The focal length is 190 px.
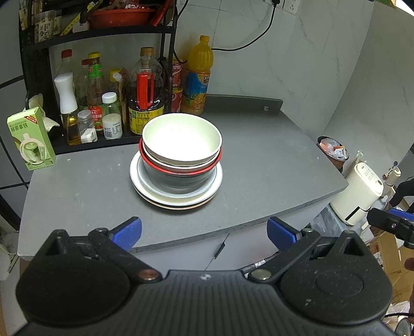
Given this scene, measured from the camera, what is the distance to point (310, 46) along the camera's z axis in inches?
24.89

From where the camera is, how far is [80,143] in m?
0.44

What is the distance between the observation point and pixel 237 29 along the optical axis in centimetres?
52.4

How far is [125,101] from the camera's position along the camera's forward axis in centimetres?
46.7

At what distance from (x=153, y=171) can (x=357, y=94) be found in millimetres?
1228

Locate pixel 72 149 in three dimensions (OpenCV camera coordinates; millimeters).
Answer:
(-355, -62, 432)

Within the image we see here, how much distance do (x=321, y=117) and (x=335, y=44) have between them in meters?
0.49

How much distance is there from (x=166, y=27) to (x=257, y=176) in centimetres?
42.7

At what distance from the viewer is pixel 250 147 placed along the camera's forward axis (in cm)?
57.9

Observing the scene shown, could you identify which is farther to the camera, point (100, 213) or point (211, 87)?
point (211, 87)

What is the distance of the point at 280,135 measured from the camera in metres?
0.67

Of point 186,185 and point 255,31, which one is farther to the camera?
point 255,31

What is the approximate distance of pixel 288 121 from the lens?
30.47 inches

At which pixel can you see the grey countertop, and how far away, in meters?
(259, 160), 0.542 meters

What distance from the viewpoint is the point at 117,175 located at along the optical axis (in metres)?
0.42

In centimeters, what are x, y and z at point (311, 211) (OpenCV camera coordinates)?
(35.2, 12.7, 56.6)

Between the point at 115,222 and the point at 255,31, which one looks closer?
the point at 115,222

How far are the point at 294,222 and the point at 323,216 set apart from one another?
365 millimetres
